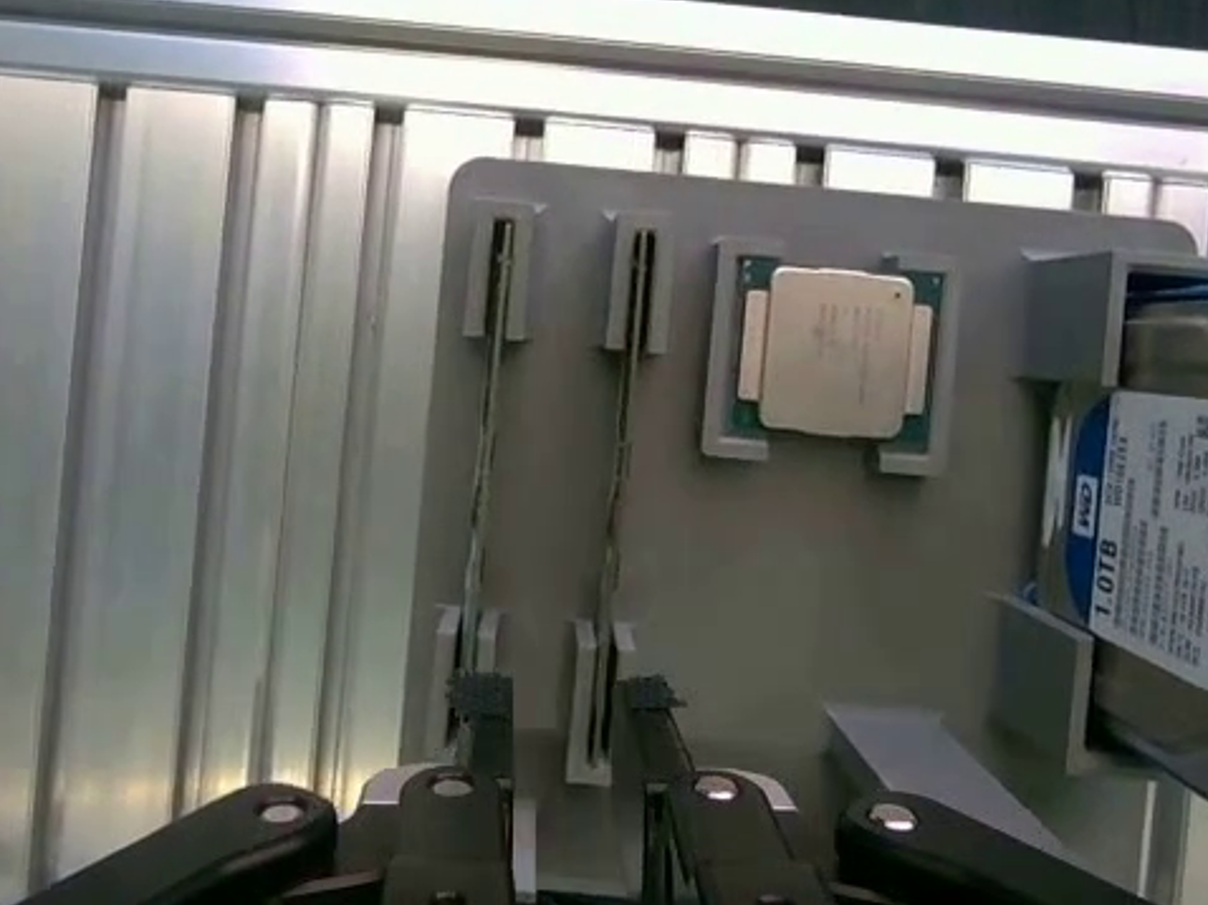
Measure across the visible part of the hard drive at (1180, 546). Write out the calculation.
Actual size ≈ 10.4 cm
Opposite edges: (1180, 291), (1180, 777)
Size in the image = 777 − 291 = 486 px
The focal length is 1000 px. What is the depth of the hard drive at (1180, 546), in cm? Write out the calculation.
Distance from the camera = focal length × actual size ÷ size in the image = 1000 × 10.4 ÷ 486 = 21.4 cm
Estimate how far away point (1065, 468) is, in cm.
25.7
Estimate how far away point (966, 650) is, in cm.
27.2
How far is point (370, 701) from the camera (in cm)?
27.9
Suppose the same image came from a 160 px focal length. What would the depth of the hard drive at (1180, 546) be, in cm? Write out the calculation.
Distance from the camera = focal length × actual size ÷ size in the image = 160 × 10.4 ÷ 486 = 3.4 cm
